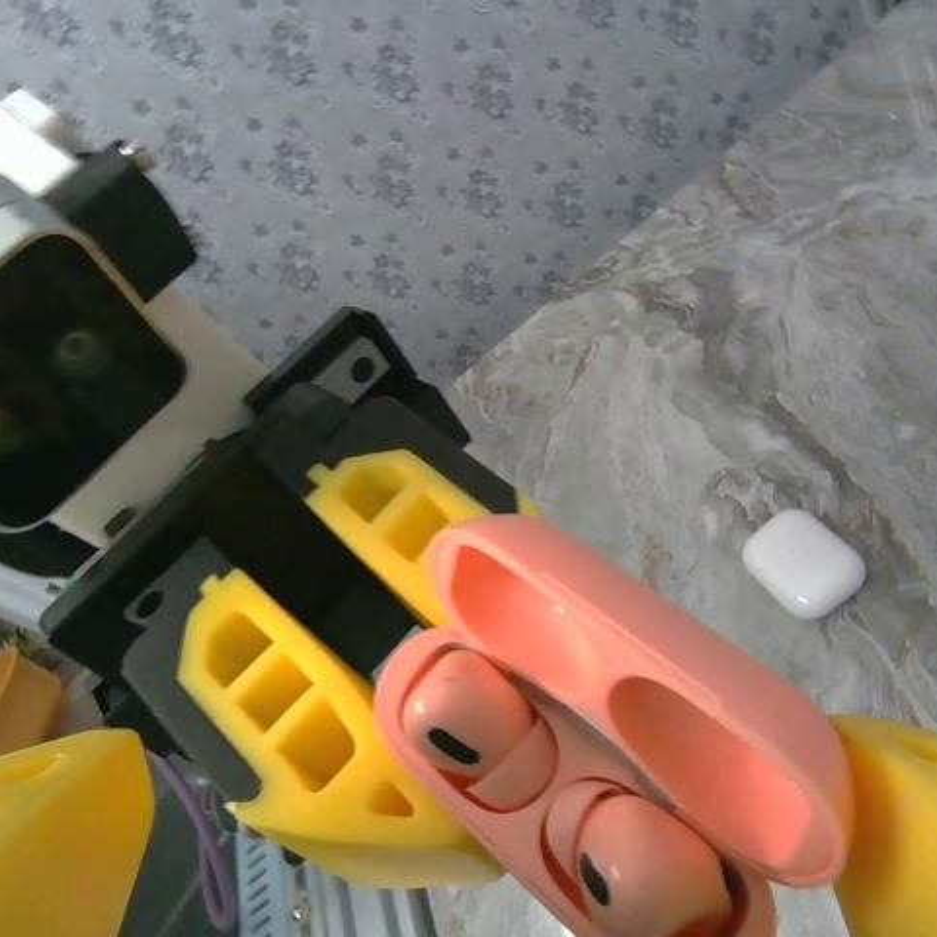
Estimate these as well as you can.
need to line the fingers up with the closed white case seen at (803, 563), which way, left or right? Answer in a sentence. -> Compared with the jaws, the closed white case is off to the right.
How far ahead of the fingertips is the closed white case, measured along the gripper's pointing direction? Answer in a sentence. -> Projected onto the approach axis, the distance from the fingertips to the closed white case comes to 25.8 cm.
